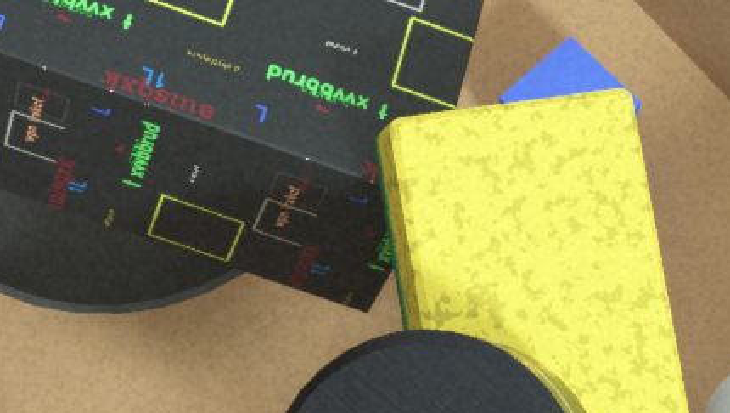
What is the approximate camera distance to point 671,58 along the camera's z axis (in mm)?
761

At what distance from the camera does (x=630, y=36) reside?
0.765 metres

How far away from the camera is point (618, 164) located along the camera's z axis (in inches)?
23.49

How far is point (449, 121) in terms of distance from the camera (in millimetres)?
590

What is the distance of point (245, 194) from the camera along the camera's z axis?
2.079 ft

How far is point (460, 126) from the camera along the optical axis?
59.0 cm

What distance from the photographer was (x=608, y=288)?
592 millimetres

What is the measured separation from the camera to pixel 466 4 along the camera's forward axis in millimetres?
650
